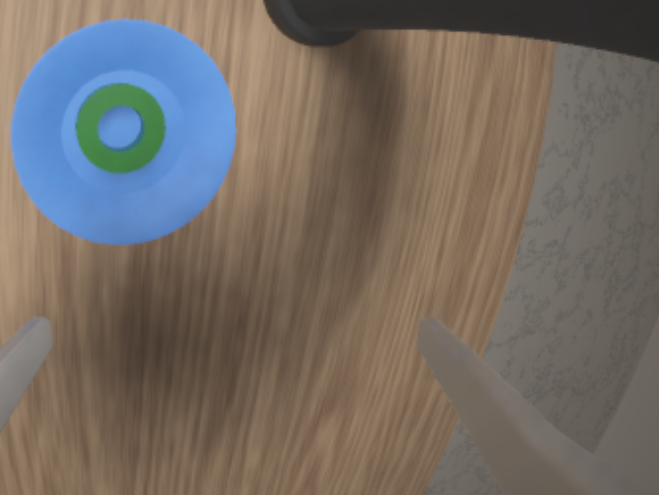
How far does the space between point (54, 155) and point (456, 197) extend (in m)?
0.385

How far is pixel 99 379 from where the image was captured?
37.7cm

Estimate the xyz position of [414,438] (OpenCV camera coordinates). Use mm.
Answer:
(123, 258, 638)

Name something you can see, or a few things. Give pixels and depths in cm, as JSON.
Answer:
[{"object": "plate", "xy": [143, 191], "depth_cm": 33.8}]

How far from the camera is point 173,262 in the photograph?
0.374 metres

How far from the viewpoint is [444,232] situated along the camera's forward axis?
51.7 centimetres

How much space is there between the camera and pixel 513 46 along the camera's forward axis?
0.485 meters

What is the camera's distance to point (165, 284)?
1.238 ft

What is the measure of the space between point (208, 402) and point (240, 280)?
130 mm

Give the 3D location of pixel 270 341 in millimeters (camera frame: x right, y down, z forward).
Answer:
(-54, 87, 451)

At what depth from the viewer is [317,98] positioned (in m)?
0.388

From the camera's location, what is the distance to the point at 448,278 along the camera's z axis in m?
0.546

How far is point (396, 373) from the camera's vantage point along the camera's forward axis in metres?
0.561
